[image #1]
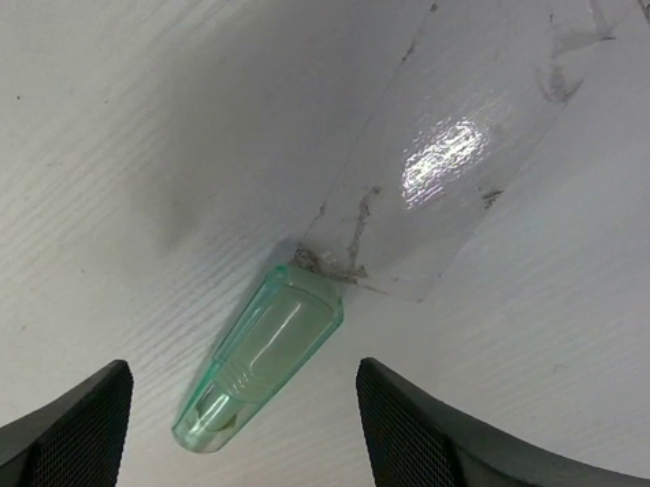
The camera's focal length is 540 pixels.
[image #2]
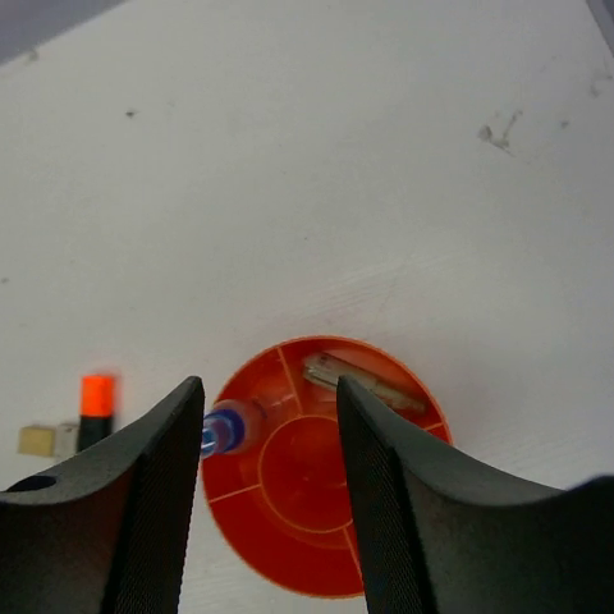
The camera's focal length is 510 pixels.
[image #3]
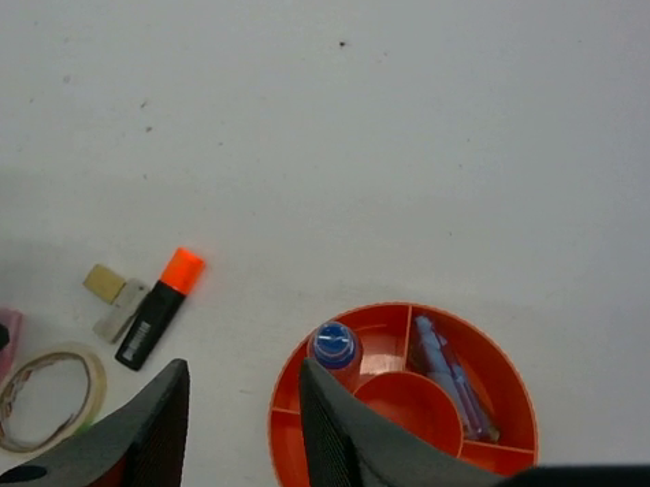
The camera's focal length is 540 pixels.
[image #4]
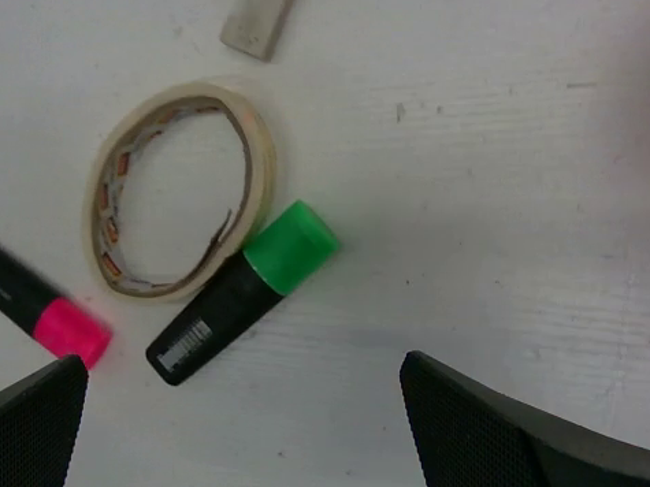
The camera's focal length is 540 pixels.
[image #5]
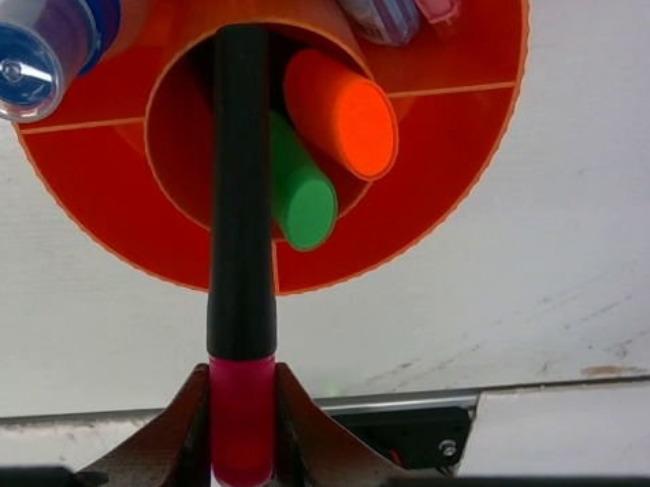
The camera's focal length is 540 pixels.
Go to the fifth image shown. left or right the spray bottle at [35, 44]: Left
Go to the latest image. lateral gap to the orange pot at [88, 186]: Left by 6 centimetres
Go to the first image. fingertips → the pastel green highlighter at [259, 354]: 2 centimetres
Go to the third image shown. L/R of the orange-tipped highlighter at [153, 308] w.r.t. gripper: Left
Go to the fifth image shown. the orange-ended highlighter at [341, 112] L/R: Right
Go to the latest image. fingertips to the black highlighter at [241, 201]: 5 centimetres
